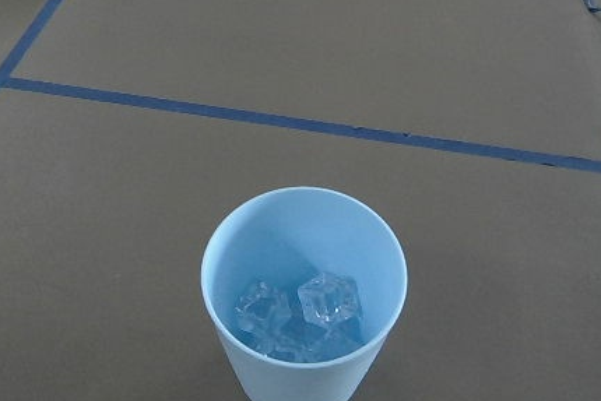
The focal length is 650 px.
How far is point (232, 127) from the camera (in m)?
0.407
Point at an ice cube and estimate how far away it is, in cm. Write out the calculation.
Location: (330, 299)
Edges: (302, 305), (356, 291)
Span in pixels = √((356 − 302)² + (305 − 291)²) = 56 px
Actual span ≈ 2.5 cm
Depth = focal length × actual span / span in pixels = 650 × 2.5 / 56 = 29.0 cm
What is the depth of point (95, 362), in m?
0.302
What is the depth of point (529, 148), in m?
0.409
